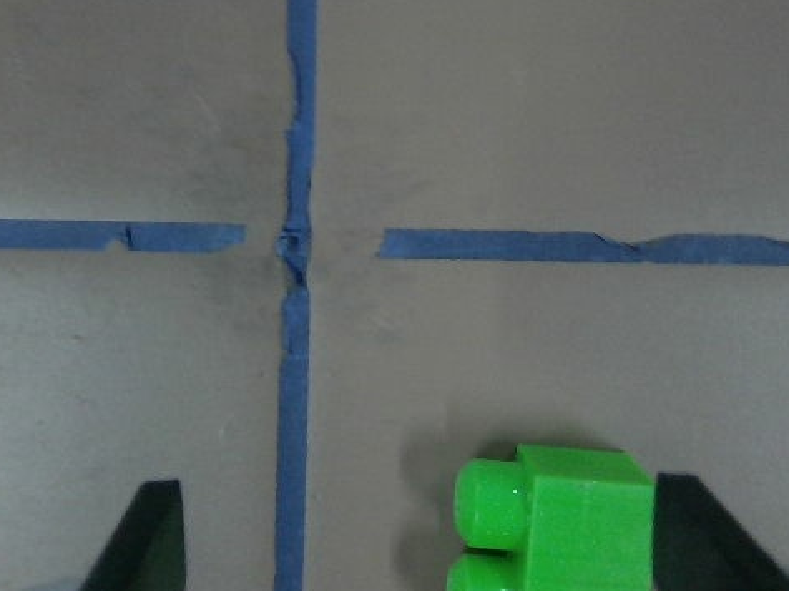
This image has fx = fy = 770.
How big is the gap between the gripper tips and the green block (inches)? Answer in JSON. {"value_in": 3.6}
